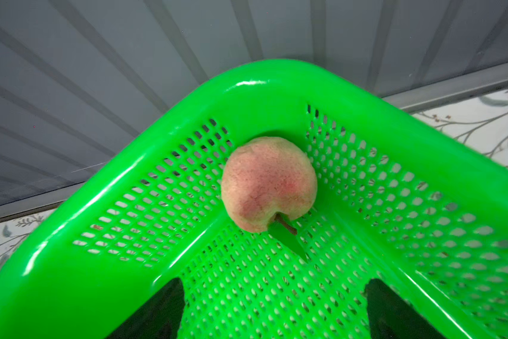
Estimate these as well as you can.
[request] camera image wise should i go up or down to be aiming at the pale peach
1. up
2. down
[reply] 1
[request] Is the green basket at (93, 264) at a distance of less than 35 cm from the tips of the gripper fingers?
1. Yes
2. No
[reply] 1
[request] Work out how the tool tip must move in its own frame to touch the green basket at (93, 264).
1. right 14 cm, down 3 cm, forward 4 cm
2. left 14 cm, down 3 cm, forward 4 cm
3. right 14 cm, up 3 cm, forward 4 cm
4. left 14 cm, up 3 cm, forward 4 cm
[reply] 2
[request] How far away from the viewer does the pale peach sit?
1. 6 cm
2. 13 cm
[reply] 2
